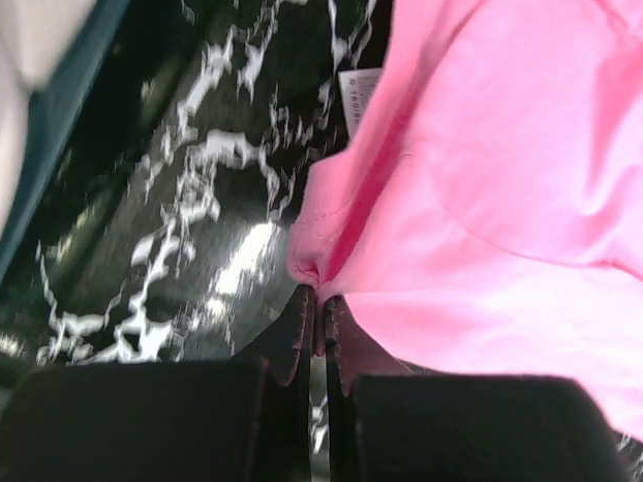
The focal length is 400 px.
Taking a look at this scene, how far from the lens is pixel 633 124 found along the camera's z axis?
206 millimetres

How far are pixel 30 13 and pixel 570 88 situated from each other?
0.726 feet

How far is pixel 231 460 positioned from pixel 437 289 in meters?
0.186

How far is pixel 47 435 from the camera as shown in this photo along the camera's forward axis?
31 millimetres

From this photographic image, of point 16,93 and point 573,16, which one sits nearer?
point 16,93

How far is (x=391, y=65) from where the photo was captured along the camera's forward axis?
0.581 ft

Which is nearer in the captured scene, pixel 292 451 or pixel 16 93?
pixel 292 451

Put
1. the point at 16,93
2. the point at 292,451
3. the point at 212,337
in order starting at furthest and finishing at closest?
the point at 212,337, the point at 16,93, the point at 292,451

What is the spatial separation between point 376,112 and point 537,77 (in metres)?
0.087

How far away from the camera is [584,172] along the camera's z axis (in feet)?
0.685

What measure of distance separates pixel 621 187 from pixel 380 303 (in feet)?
0.477

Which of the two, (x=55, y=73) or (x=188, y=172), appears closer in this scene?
(x=55, y=73)

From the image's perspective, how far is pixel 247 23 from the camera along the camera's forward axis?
0.181 m

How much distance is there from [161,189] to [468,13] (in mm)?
167

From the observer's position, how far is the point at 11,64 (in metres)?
0.099

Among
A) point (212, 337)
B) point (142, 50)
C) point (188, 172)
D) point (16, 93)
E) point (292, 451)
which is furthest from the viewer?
point (212, 337)

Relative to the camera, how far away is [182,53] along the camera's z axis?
18.0cm

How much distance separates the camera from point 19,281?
198mm

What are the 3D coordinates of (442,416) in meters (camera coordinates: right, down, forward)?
(0.010, 0.014, 0.031)

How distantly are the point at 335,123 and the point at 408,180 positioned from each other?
4.9cm

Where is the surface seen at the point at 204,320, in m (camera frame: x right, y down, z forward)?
(-0.066, 0.045, 0.227)

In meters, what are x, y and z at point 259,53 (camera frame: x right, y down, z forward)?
(-0.028, -0.087, 0.187)

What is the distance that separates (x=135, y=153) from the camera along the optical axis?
190mm
